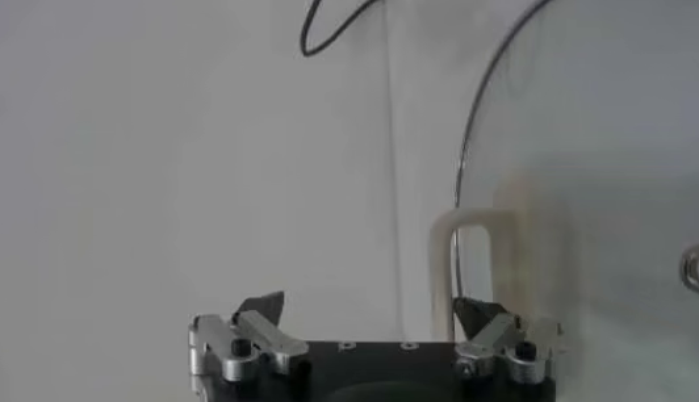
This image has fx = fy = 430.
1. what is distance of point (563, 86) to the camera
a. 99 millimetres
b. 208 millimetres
b
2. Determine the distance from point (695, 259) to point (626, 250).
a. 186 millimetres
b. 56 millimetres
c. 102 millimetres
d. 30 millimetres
d
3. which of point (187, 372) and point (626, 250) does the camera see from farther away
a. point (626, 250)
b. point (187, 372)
b
